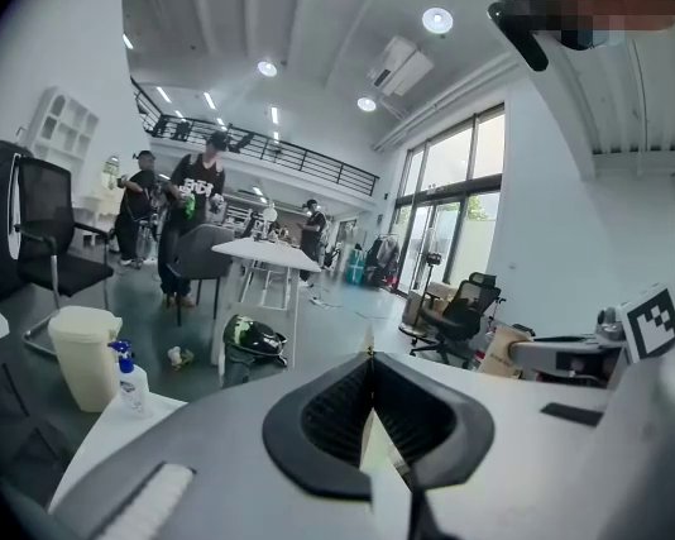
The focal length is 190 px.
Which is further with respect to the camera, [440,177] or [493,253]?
[440,177]

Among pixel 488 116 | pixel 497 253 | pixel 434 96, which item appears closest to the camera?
pixel 497 253

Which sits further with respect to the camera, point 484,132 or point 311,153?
point 311,153

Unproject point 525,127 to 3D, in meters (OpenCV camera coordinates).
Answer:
(2.689, -2.120, 1.550)

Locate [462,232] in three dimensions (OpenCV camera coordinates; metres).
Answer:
(2.258, -0.687, 2.985)

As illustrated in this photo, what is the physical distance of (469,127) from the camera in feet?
9.436

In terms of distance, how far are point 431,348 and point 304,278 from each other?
2381 millimetres

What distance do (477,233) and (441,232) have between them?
86.0 cm

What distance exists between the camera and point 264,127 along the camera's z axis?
17.238 ft

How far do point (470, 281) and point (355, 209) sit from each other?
5.293 m

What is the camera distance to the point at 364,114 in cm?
516.9

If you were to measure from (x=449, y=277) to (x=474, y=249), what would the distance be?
0.690 meters

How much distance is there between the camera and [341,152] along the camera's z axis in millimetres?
5643

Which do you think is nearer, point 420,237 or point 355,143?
point 420,237

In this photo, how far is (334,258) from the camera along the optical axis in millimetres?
7336

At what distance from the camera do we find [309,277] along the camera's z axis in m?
3.449

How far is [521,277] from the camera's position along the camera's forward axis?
167.1 cm

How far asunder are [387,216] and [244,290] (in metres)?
4.413

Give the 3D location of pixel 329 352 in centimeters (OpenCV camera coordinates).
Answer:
(-8.1, 70.4, 158.1)

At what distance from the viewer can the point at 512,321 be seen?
1.689 m

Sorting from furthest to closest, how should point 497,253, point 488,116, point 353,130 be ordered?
point 353,130
point 488,116
point 497,253

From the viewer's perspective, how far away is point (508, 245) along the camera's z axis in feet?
6.183

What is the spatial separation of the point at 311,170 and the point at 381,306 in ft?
15.686
